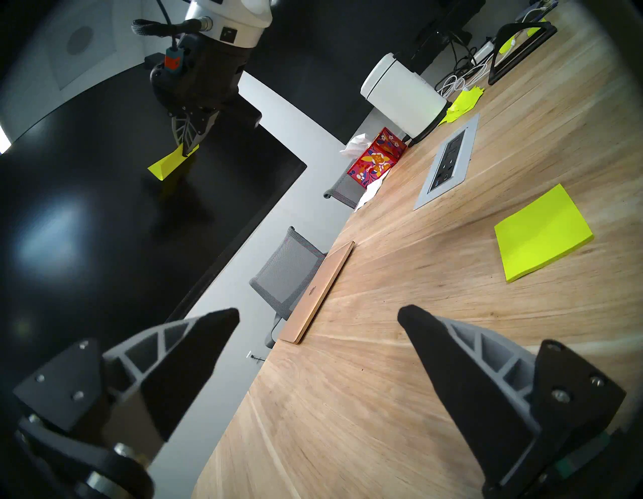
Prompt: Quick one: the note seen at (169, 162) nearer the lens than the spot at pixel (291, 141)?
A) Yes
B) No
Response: A) Yes

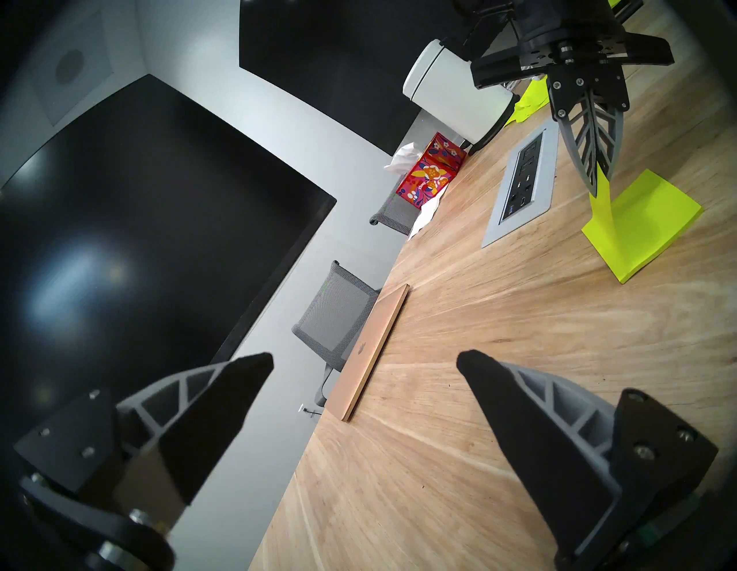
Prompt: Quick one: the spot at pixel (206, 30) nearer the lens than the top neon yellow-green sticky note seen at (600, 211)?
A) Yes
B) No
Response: B) No

